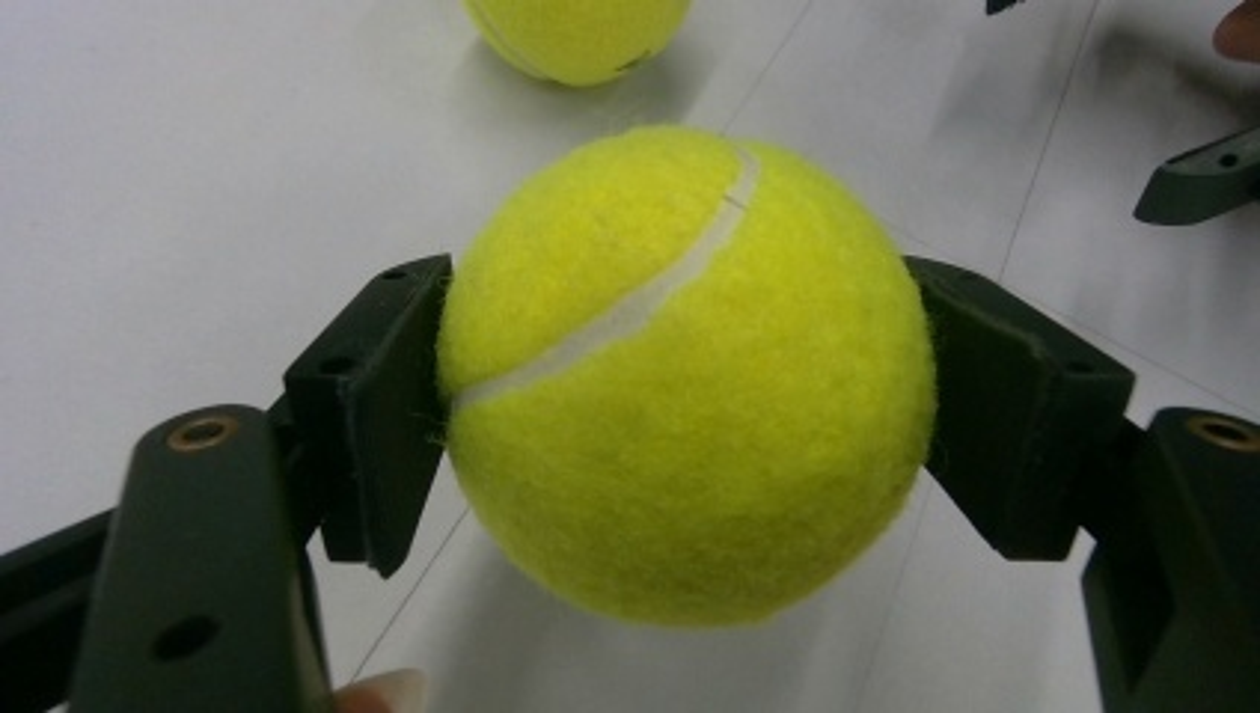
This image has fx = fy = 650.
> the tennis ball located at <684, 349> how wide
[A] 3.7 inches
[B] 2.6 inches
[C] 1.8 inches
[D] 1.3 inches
[B]
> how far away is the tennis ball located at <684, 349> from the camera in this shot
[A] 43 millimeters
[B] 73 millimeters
[B]
